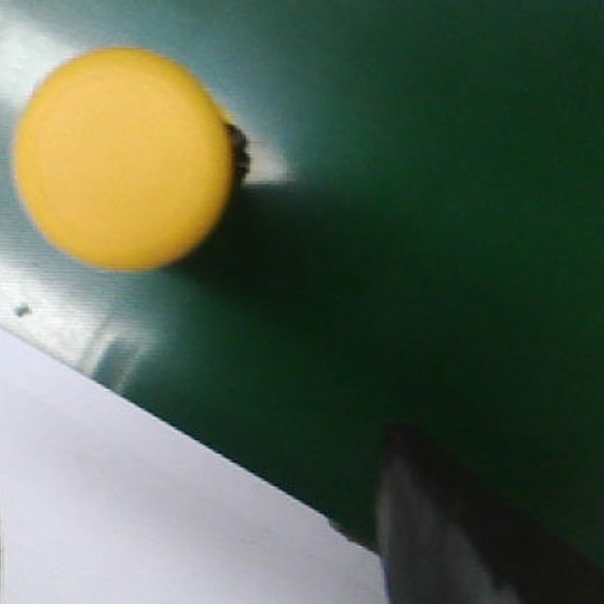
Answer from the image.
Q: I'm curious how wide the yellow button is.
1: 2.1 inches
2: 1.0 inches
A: 2
